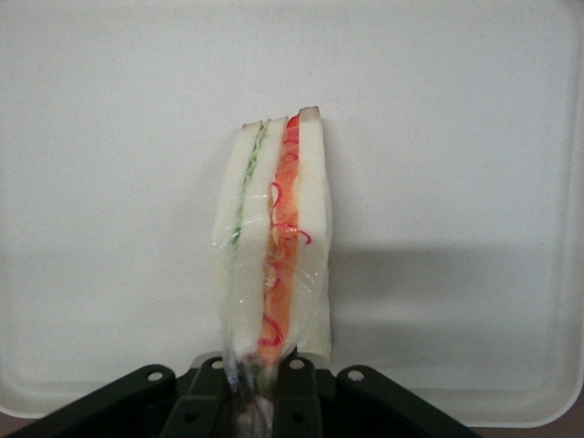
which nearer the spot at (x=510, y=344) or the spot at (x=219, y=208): the spot at (x=219, y=208)
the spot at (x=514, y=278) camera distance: 21.3 centimeters
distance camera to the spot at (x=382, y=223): 21.2 centimeters
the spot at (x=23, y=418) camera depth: 23.5 centimeters
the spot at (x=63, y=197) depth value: 21.7 centimeters
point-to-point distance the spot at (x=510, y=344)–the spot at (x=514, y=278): 4.2 centimeters
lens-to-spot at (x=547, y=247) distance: 21.0 centimeters
